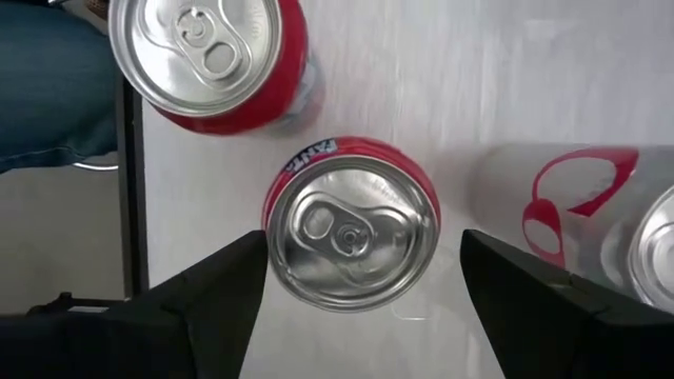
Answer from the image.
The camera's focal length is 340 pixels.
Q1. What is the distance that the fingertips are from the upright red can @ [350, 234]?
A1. 0.8 centimeters

